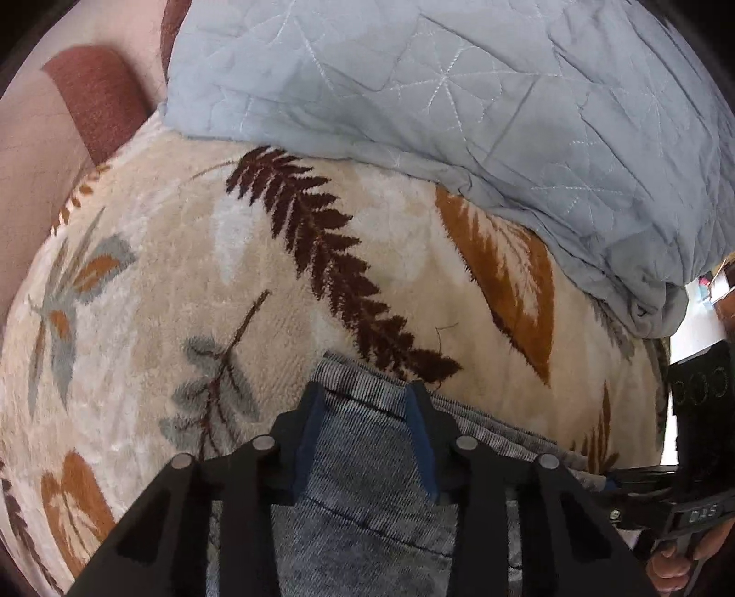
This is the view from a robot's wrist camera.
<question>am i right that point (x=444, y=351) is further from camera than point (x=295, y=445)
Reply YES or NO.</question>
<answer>YES</answer>
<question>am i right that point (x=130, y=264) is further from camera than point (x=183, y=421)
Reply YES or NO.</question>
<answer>YES</answer>
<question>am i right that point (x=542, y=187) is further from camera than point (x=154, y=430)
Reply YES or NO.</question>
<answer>YES</answer>
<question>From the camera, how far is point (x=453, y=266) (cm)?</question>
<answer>~16.8 cm</answer>
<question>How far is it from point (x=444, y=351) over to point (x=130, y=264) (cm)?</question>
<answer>~20.9 cm</answer>
